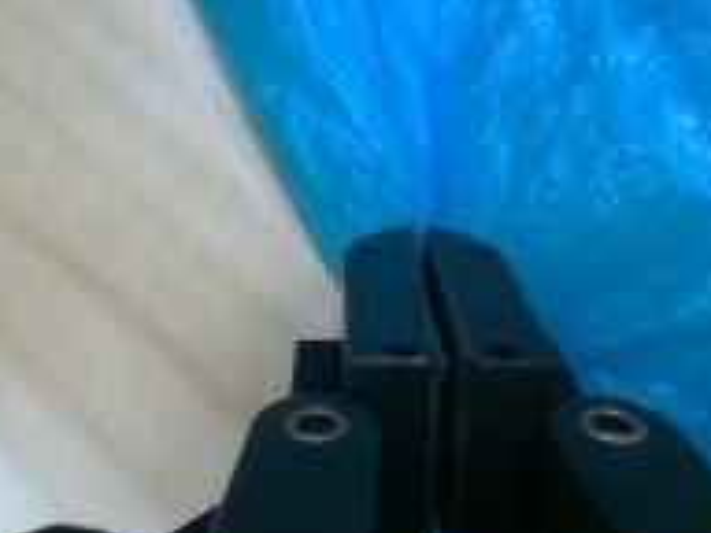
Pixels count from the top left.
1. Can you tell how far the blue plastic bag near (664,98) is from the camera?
0.107 meters
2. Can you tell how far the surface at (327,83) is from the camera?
0.108 meters
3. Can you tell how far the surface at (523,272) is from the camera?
0.101 meters
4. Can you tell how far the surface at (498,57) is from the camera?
0.111 meters
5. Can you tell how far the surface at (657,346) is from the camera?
0.098 meters
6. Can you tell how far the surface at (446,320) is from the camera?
0.087 meters
